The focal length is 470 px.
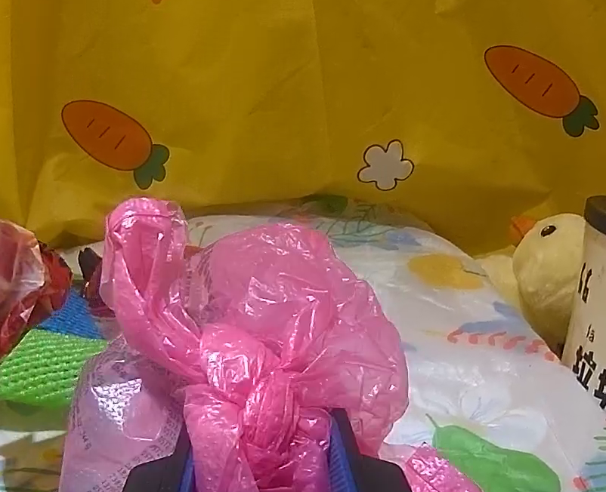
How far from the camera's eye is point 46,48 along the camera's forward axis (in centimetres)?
49.8

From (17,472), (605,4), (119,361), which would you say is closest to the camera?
(119,361)

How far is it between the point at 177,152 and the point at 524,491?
0.526m

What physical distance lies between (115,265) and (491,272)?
1.543 feet

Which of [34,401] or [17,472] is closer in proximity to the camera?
[17,472]

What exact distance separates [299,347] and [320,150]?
433 mm

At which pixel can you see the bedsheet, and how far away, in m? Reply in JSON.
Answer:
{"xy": [533, 349], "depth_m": 0.319}

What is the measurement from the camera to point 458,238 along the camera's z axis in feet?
2.035

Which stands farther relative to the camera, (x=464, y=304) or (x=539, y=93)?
(x=539, y=93)

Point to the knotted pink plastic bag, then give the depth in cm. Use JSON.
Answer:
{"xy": [268, 333], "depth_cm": 11.7}

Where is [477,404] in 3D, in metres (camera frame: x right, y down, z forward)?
(0.113, 0.097, 0.270)

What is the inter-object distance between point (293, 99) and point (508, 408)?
0.375m

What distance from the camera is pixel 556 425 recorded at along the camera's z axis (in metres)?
0.242

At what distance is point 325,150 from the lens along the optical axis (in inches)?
20.63

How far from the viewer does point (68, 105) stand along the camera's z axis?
1.780ft

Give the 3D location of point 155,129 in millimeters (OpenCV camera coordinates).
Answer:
(-188, -156, 575)

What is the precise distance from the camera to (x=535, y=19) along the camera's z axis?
47.0 cm

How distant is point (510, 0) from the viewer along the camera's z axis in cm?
48.0

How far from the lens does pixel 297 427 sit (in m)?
0.102
